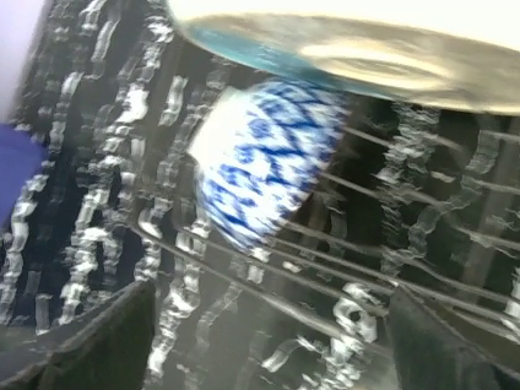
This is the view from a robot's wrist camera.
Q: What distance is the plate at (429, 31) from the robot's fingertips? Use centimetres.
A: 9.3 cm from the fingertips.
